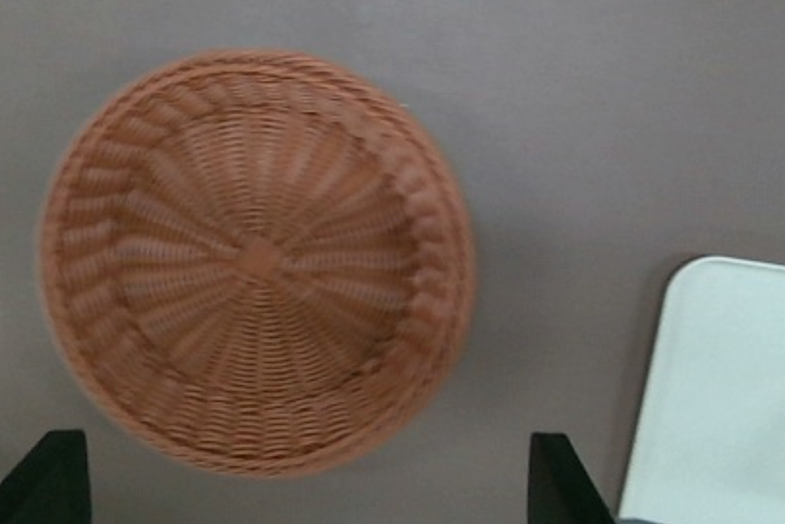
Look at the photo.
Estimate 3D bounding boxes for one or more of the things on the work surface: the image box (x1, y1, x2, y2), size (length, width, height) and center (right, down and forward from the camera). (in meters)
- brown wicker basket: [41, 50, 474, 476]; [0.285, 0.282, 0.061]; [-0.093, 0.003, 0.524] m

